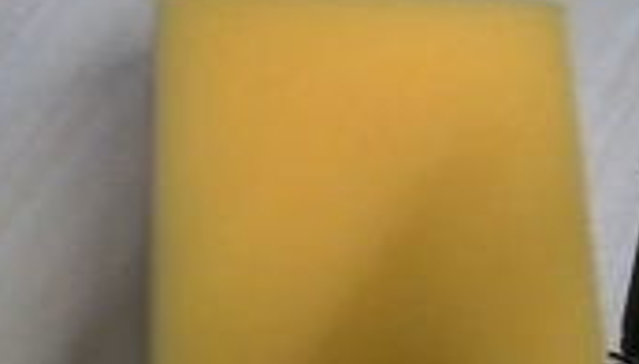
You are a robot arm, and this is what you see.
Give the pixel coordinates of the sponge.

column 373, row 269

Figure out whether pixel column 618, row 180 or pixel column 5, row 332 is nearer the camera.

Pixel column 5, row 332.

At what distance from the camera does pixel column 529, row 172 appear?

13.1 centimetres.

